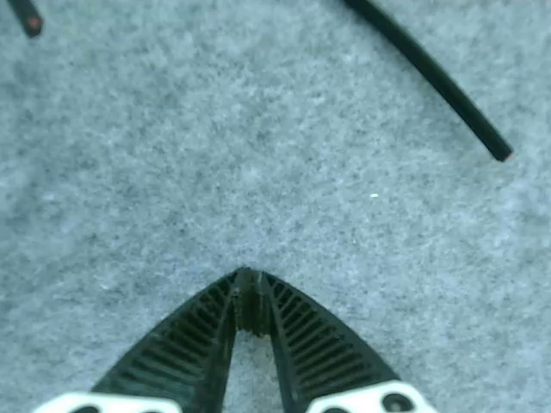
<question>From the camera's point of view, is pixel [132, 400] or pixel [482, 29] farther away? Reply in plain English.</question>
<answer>Pixel [482, 29] is deeper.</answer>
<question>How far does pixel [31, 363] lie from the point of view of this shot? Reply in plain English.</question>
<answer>Close to 0.126 metres.</answer>
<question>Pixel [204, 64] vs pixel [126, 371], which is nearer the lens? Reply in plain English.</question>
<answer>Closer: pixel [126, 371]</answer>
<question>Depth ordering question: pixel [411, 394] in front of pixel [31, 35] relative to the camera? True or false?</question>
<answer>True</answer>
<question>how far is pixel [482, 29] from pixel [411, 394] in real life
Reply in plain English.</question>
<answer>roughly 0.101 metres</answer>
